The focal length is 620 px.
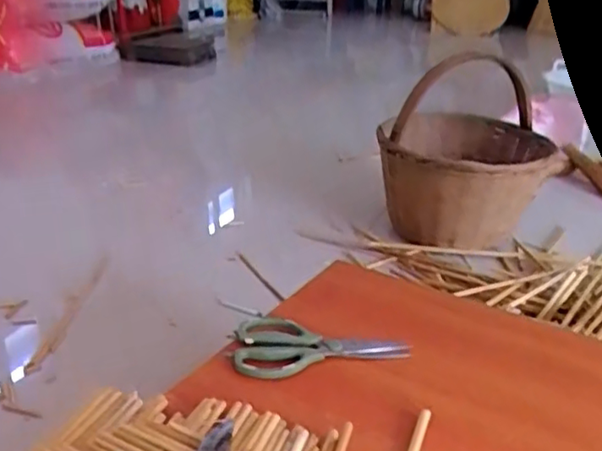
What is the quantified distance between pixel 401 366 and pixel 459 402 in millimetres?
87

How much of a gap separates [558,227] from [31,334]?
4.162ft

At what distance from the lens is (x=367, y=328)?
0.867 m

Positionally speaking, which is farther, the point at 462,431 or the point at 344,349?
the point at 344,349

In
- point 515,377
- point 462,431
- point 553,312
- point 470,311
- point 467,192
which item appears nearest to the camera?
point 462,431

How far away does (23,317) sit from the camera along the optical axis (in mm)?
1269

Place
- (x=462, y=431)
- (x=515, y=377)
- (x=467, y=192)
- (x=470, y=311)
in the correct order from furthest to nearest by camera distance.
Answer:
(x=467, y=192)
(x=470, y=311)
(x=515, y=377)
(x=462, y=431)

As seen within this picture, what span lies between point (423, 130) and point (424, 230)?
0.265 metres

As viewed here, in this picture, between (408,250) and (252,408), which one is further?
(408,250)

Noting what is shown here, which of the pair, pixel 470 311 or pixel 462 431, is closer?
pixel 462 431

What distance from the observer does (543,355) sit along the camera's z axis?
73.7cm

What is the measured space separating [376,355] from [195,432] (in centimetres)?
24.2

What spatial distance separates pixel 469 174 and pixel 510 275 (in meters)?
0.234

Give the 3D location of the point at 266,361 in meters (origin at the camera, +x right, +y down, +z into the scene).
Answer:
(-0.040, 0.157, 0.720)

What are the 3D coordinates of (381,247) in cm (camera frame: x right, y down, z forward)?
(19.2, 5.1, 147.8)

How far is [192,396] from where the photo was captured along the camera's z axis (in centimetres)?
66.2

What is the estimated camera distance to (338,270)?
945mm

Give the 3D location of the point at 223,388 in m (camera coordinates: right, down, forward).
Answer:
(-0.084, 0.177, 0.673)

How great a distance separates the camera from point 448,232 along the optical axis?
1455mm

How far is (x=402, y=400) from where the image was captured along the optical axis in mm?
663

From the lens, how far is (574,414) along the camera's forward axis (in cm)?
64.5

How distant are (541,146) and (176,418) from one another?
1205mm

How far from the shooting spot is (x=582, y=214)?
1593 millimetres
